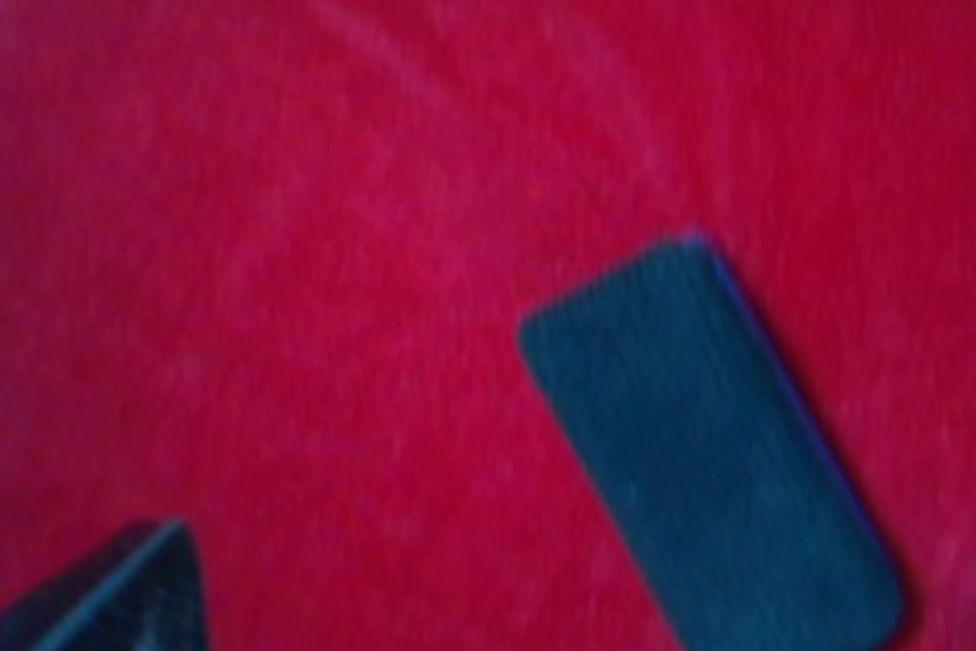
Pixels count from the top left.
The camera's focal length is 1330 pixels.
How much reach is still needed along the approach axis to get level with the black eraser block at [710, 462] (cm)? About 17.5 cm.
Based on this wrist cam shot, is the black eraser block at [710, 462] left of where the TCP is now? no
